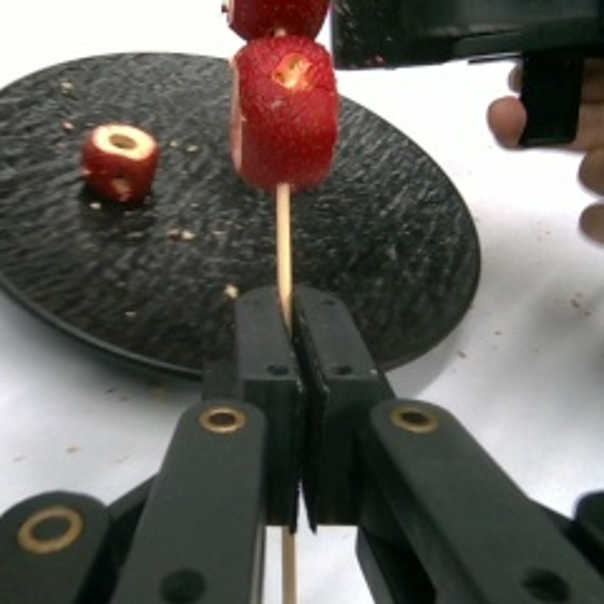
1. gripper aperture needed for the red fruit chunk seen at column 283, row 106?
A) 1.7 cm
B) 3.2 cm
A)
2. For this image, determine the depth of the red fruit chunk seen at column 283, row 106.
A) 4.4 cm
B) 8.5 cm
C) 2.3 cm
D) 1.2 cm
B)
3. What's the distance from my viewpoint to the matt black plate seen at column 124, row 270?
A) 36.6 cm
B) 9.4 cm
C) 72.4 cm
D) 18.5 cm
D)
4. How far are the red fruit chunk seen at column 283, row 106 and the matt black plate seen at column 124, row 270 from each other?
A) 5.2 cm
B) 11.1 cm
B)
